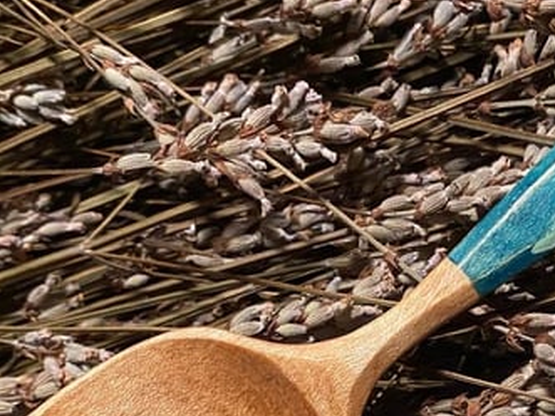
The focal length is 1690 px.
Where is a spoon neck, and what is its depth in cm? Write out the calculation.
Pixel: (409, 321)
Opposite edges: (354, 368), (465, 274)
Size in pixels = √((465 - 354)² + (368 - 274)²) = 145 px
True size ≈ 2.2 cm
Distance = focal length · true size / size in pixels = 1690 · 2.2 / 145 = 25.6 cm
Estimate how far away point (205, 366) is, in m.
0.26
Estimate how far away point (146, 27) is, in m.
0.27
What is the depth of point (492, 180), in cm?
25.8
